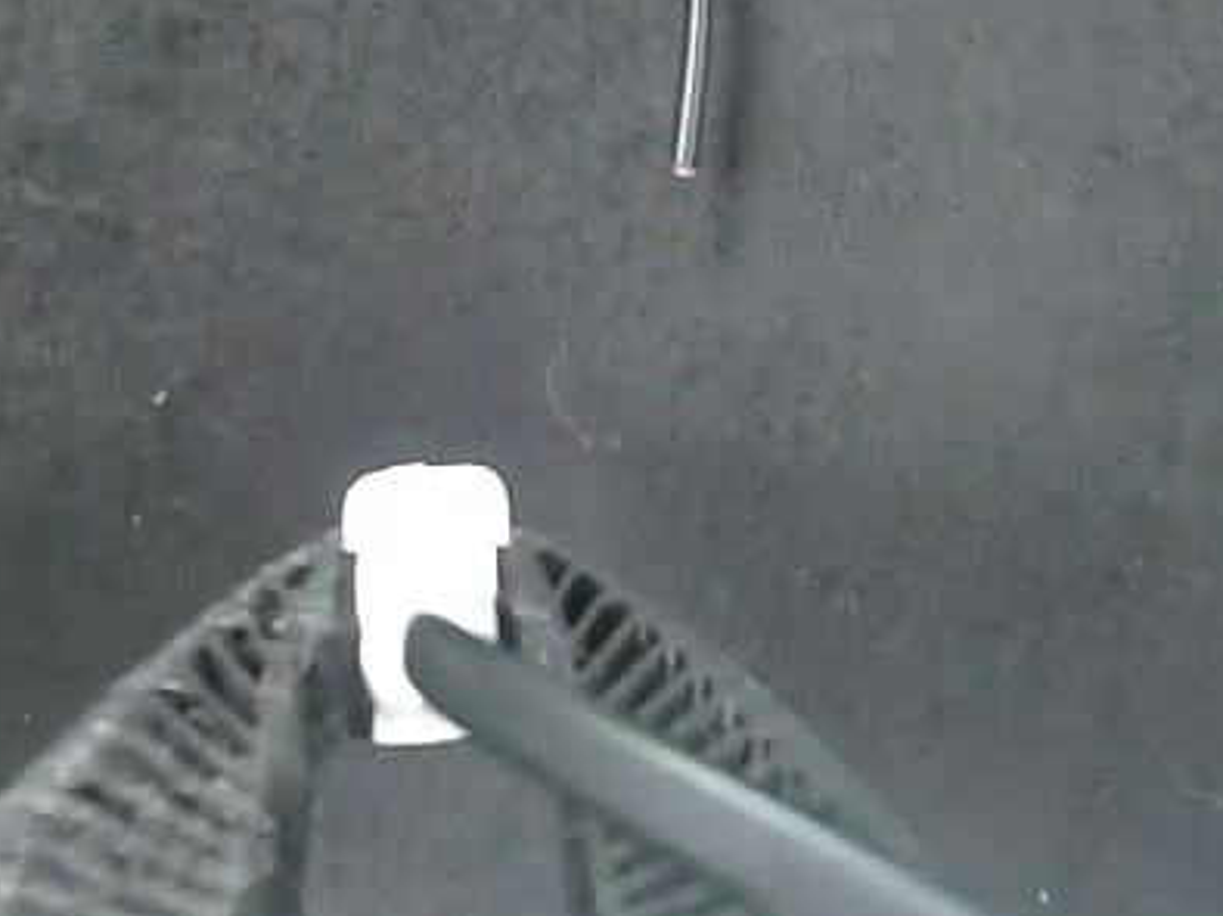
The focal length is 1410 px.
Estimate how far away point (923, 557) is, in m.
0.18
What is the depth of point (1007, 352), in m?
0.19
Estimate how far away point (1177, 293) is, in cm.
19.0
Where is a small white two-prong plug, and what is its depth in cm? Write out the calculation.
Pixel: (420, 579)
Edges: (355, 603), (495, 603)
Size in pixels = 495 - 355 = 140 px
Physical size ~ 1.2 cm
Depth = focal length * physical size / size in pixels = 1410 * 1.2 / 140 = 12.1 cm
